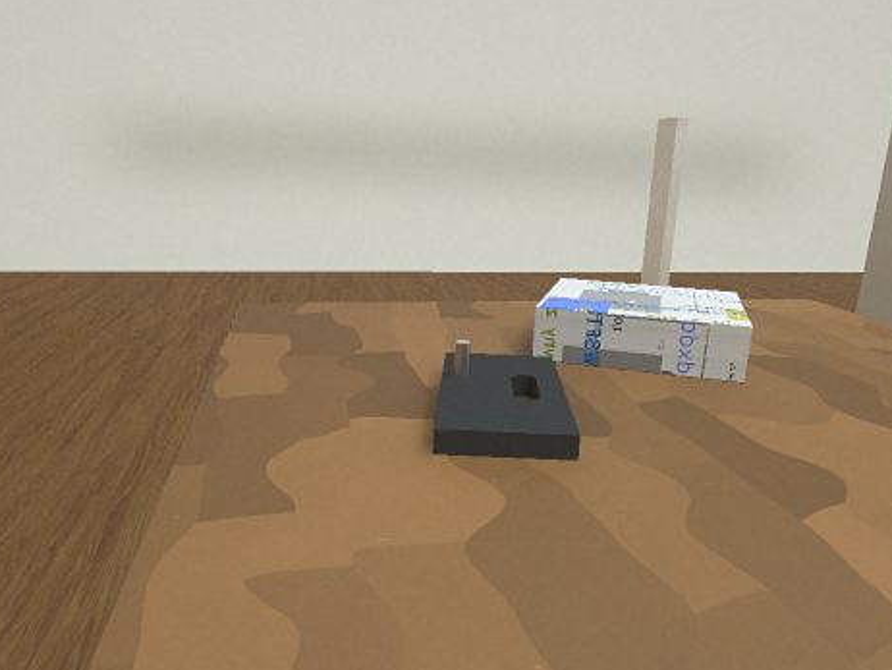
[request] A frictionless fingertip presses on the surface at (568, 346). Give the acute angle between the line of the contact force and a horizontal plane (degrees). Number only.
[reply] 0
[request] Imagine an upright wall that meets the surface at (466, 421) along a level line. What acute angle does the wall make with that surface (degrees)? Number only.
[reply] 88
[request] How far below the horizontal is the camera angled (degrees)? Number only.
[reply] 14
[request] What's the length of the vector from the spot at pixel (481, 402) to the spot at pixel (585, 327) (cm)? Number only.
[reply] 14.8
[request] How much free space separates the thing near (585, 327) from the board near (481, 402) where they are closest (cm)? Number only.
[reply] 3.5
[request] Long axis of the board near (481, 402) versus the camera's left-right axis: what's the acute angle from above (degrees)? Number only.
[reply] 88
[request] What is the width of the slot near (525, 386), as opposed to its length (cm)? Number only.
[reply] 1.6
